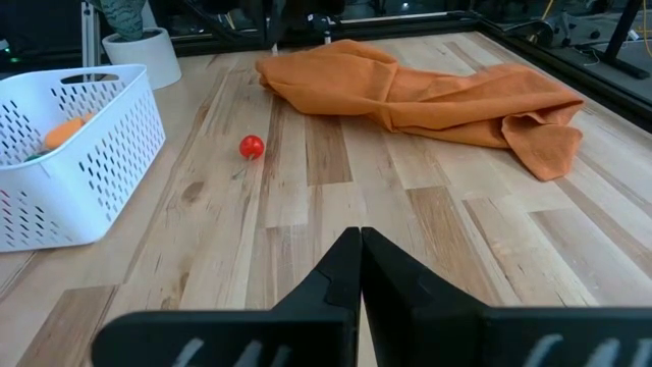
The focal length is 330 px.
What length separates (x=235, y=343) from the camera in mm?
36

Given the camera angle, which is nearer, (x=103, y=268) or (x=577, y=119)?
(x=103, y=268)

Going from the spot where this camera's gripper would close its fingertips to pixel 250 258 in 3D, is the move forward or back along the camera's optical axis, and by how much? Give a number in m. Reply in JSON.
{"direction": "forward", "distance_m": 0.142}

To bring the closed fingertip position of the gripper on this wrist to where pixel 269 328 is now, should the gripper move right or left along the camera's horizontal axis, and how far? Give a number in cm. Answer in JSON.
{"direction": "left", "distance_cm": 1.7}

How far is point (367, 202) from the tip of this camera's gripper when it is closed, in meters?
0.18

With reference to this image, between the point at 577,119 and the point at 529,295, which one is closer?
the point at 529,295

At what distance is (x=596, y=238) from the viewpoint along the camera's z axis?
249 millimetres

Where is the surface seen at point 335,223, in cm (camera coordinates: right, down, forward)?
(0.4, 3.2, 27.3)

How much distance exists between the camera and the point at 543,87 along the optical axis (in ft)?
1.20

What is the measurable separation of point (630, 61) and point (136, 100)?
4422 mm

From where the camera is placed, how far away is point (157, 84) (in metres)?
0.54

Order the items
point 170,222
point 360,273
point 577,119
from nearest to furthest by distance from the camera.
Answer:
point 360,273
point 170,222
point 577,119

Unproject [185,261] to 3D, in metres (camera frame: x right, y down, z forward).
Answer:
(-0.111, 0.059, 0.252)

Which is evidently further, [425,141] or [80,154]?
[425,141]

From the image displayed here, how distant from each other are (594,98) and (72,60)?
88.5 cm

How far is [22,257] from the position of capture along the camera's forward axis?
0.26 meters

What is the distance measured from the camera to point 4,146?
277 millimetres

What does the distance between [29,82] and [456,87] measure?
452 millimetres

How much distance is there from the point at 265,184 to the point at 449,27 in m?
0.60

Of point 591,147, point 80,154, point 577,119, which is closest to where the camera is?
point 80,154

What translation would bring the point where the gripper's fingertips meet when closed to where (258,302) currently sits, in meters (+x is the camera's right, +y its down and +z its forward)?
(-0.059, 0.061, 0.114)

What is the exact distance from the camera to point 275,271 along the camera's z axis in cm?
24.1

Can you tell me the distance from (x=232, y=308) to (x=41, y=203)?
15.8 centimetres

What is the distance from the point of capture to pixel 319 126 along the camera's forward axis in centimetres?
39.1

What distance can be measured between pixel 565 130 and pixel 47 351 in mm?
468

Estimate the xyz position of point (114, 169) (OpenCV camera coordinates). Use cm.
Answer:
(-19.3, -1.3, 29.3)

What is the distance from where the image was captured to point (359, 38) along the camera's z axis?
2.299 feet
